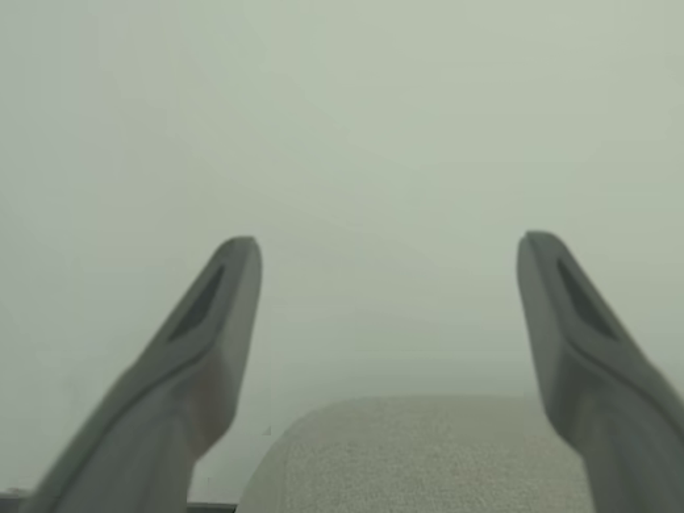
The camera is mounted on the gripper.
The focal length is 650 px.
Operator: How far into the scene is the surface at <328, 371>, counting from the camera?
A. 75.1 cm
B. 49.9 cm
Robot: A.
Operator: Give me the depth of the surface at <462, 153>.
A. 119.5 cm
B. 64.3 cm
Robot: B.
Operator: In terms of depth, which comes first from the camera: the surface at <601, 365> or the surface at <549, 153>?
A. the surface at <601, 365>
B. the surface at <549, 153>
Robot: A.
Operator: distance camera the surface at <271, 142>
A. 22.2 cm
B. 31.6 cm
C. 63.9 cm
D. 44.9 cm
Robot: C.
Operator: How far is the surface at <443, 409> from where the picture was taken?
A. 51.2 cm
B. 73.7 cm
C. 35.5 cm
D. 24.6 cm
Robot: A.
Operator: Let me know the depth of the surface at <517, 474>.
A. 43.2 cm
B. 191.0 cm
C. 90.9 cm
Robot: A.
